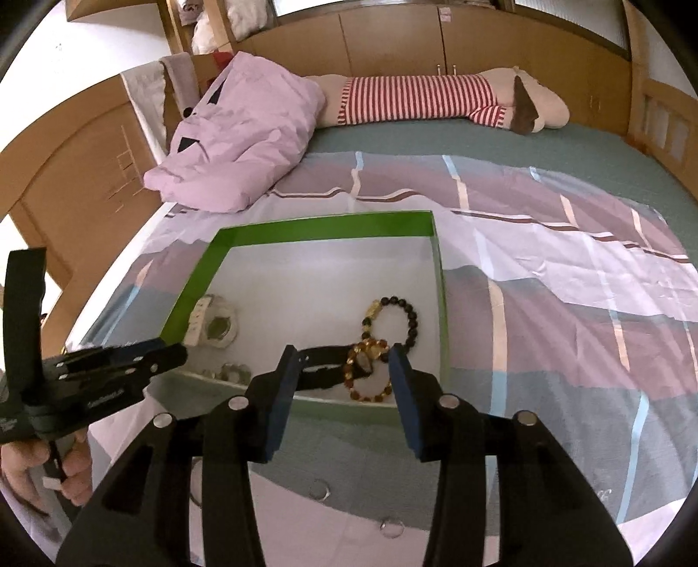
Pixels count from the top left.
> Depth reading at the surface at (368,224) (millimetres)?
299 millimeters.
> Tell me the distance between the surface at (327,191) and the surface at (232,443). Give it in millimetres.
478 millimeters.
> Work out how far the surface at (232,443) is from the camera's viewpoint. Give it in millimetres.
58 millimeters.
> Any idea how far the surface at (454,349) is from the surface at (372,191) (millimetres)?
311 millimeters.
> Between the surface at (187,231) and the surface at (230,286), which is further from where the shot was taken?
The surface at (187,231).
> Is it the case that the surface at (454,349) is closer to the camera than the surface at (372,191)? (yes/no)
Yes.
